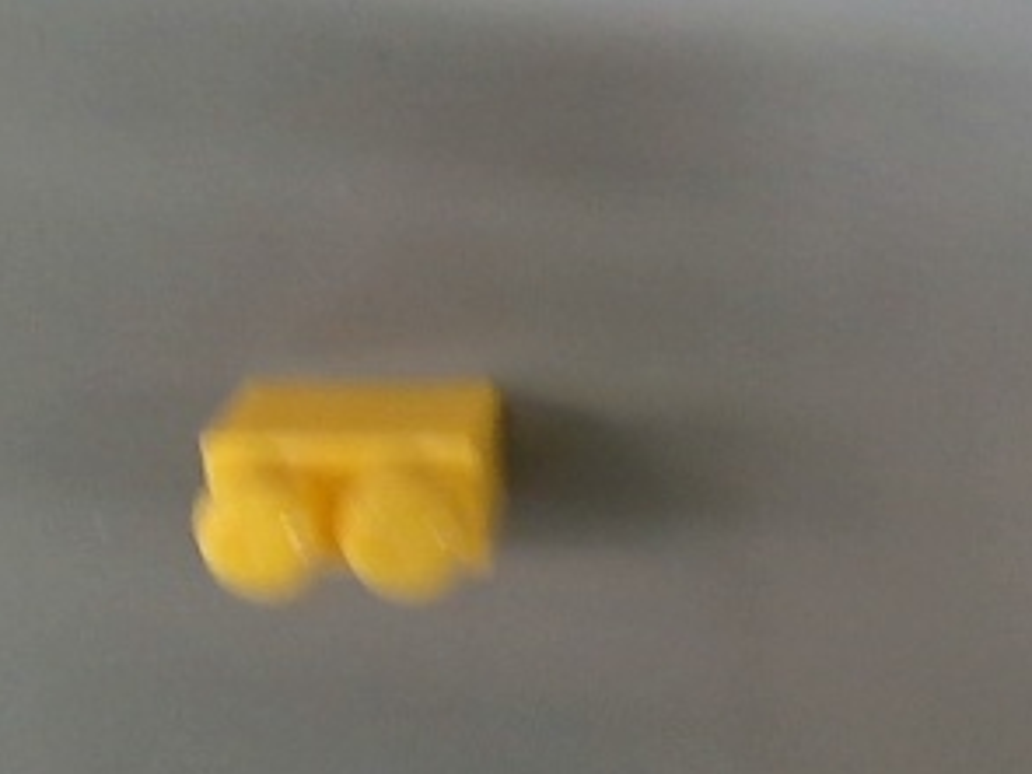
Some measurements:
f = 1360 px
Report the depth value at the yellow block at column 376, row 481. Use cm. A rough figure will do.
30 cm, roughly.
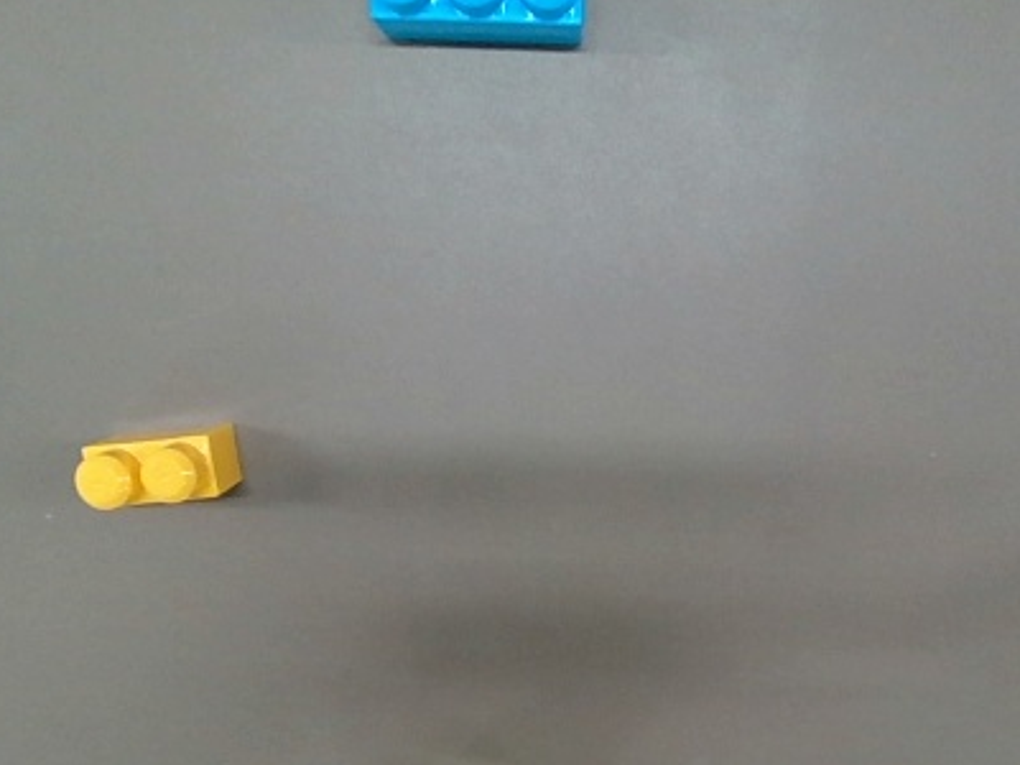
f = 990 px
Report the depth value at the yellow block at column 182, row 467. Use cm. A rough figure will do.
47 cm, roughly.
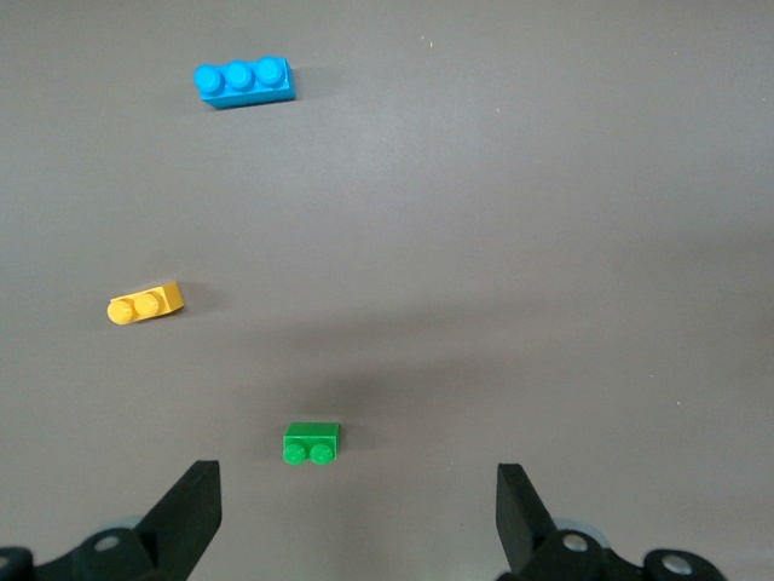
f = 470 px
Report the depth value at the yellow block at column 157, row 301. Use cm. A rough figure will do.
52 cm, roughly.
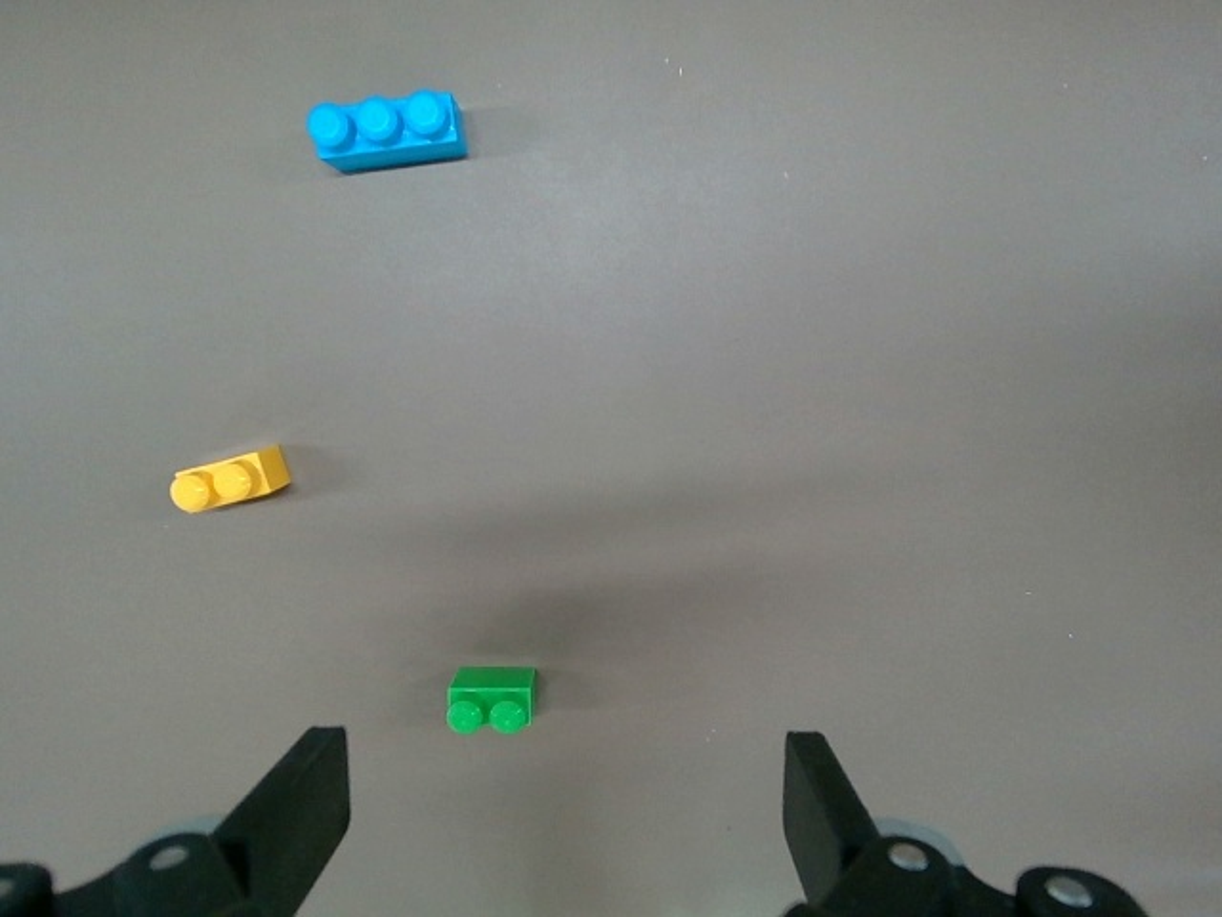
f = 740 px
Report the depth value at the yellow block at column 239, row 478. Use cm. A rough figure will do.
52 cm, roughly.
